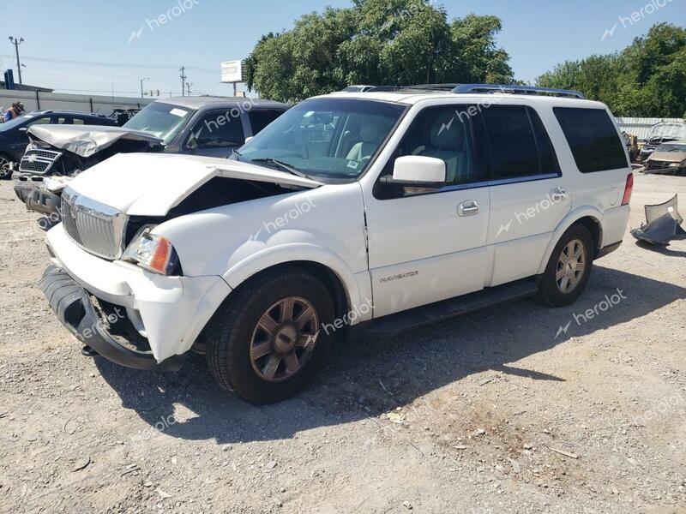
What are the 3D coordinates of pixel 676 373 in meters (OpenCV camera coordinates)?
(2.63, 0.92, 4.35)

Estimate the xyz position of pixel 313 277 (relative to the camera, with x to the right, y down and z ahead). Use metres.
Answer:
(-0.19, 0.13, 3.52)

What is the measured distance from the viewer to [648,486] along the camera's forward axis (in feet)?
9.93

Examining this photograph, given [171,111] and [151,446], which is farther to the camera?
[171,111]

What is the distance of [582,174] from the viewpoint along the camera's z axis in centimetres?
525

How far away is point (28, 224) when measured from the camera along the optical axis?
8078 mm

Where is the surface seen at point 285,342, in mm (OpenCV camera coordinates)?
(-364, 537, 3469)

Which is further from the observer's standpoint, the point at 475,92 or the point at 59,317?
the point at 475,92

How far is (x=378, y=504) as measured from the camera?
109 inches

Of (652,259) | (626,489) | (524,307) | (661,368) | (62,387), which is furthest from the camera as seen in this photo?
(652,259)

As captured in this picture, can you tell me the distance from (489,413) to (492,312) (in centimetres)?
197

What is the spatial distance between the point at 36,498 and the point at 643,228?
879 cm

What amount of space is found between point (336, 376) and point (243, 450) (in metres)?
1.06

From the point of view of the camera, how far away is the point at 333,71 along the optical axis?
26.2 meters

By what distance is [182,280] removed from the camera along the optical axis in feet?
9.78

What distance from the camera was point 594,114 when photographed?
5.59m

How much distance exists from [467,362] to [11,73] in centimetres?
5564

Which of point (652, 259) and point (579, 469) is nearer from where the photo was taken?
point (579, 469)

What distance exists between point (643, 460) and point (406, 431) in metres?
1.40

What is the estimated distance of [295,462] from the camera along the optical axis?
3047 millimetres

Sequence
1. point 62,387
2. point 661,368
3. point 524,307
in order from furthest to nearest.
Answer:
point 524,307
point 661,368
point 62,387

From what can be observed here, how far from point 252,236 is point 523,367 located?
2464 mm

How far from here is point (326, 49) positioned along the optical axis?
26.3 metres
